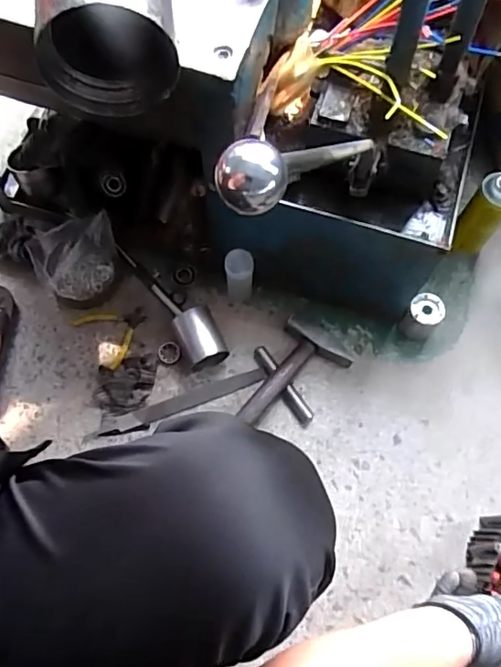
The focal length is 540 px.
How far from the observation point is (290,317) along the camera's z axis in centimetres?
89.3

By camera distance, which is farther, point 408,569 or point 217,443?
point 408,569

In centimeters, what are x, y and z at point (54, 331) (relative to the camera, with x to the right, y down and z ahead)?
(-33.1, -0.4, 90.3)

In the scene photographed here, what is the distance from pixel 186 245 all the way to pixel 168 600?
0.681 meters

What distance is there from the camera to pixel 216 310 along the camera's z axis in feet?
3.010

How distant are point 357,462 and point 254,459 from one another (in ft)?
1.811

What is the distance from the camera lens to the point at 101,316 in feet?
2.996

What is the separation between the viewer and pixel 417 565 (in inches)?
31.20

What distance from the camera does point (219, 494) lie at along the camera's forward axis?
32.5 cm

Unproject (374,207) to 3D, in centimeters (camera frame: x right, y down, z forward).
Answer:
(16.4, -16.6, 70.8)

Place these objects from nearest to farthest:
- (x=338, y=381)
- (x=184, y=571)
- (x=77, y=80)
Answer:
(x=184, y=571), (x=77, y=80), (x=338, y=381)

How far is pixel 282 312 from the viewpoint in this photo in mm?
908

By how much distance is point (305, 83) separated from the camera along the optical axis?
0.666m

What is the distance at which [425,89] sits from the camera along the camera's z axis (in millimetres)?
624

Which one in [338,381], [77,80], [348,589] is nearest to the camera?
[77,80]

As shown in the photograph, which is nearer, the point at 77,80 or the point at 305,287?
the point at 77,80

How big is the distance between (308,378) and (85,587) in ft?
1.944

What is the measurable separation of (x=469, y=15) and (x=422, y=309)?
0.416m

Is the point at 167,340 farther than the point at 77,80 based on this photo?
Yes

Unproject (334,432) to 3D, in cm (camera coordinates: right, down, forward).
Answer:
(13.3, 15.8, 85.3)

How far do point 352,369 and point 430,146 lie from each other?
1.277 feet

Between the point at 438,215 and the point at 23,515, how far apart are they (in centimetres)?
58.9

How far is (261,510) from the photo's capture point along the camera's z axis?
317 mm
